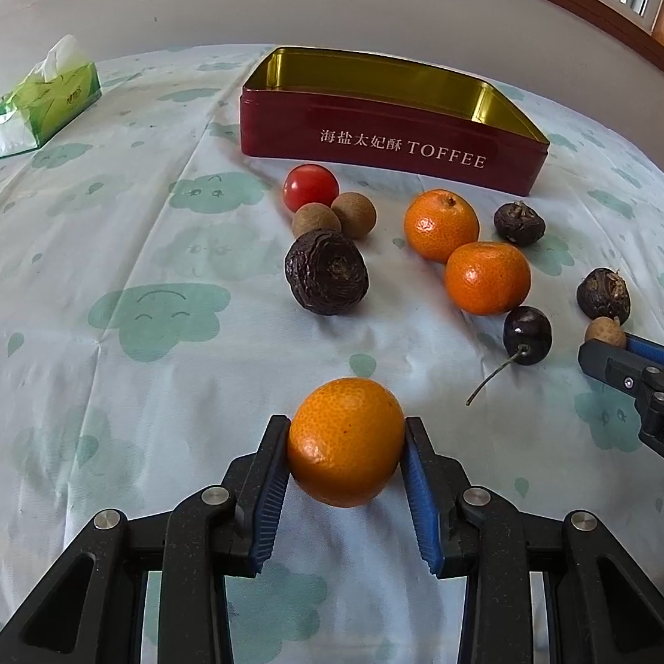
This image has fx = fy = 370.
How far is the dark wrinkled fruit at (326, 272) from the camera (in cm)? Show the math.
Real size ≈ 3.7 cm
Endpoints: (309, 231), (343, 312)
Apparent size = √((343 - 309)² + (312 - 231)²) = 88 px
Depth = focal length · real size / apparent size = 370 · 3.7 / 88 = 15.6 cm
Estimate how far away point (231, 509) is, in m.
0.072
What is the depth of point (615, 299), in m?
0.175
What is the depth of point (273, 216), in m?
0.201
